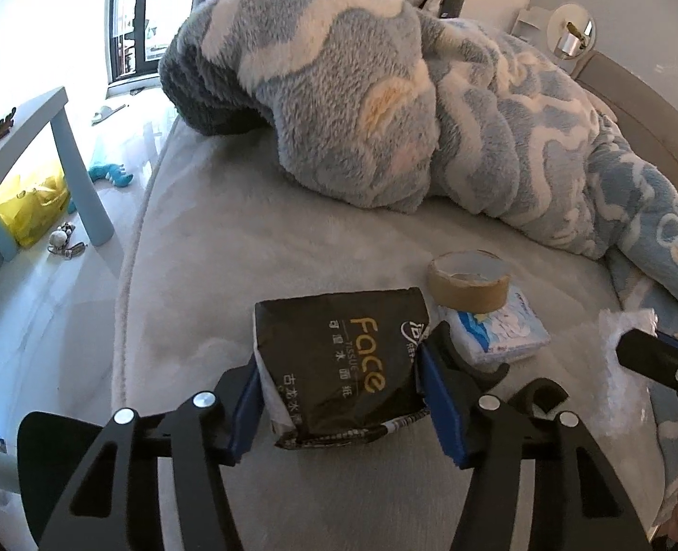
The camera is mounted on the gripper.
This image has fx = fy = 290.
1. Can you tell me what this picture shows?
A gripper reaches over a light grey padded surface around a dark pack of face tissues, with a roll of tape, a small blue-and-white packet and a bunched-up fluffy blanket nearby.
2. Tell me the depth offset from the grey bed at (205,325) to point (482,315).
about 2.5 centimetres
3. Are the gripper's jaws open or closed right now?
The jaws are open, with a tissue pack between them.
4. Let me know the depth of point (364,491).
about 9.6 centimetres
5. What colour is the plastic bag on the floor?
Bright yellow
